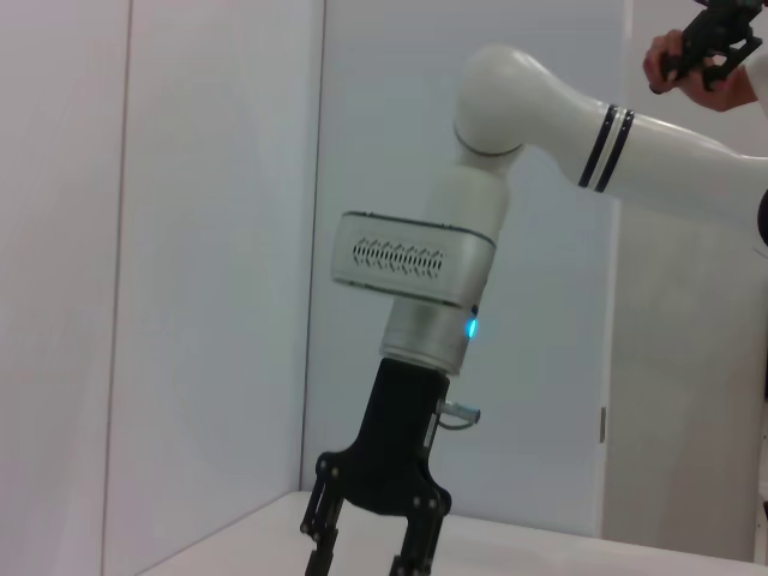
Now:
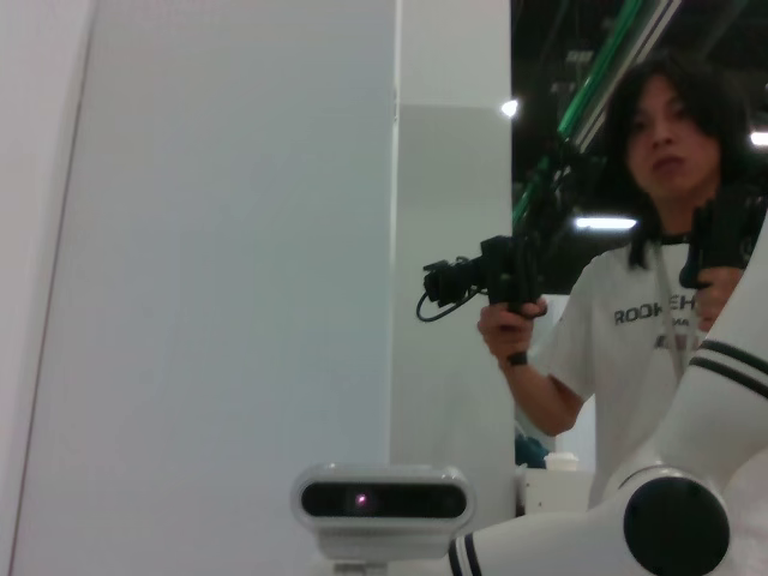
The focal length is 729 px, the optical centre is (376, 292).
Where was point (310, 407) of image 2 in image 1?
[542, 194]
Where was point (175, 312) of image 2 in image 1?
[421, 115]
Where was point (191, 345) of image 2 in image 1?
[435, 143]
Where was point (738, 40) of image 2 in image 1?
out of view
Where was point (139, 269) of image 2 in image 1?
[389, 78]
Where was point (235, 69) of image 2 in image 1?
out of view
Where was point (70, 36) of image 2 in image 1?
out of view
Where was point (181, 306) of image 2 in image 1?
[425, 109]
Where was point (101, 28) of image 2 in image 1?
out of view
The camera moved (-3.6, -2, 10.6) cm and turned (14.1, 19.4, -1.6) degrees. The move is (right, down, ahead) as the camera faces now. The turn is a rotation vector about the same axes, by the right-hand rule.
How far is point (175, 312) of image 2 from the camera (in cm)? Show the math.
In image 1: (421, 115)
Lens distortion: small
With the camera's turn undone = (421, 115) rotated by (-14.1, -19.4, 1.6) degrees = (172, 294)
Disparity in y = 294 - 312 = -18 px
Pixels from centre = 294 - 292 = 2 px
Depth = (focal length * move down - pixels from centre * move ahead) / disparity = (729 * (-2) - 2 * 10.6) / (-18) = (-1458 - 21.2) / (-18) = -1479.2 / (-18) = 82.2 cm
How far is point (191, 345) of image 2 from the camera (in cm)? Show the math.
In image 1: (435, 143)
Lens distortion: small
With the camera's turn undone = (435, 143) rotated by (-14.1, -19.4, 1.6) degrees = (185, 323)
Disparity in y = 323 - 345 = -22 px
Pixels from centre = 323 - 292 = 31 px
Depth = (focal length * move down - pixels from centre * move ahead) / disparity = (729 * (-2) - 31 * 10.6) / (-22) = (-1458 - 328.6) / (-22) = -1786.6 / (-22) = 81.2 cm
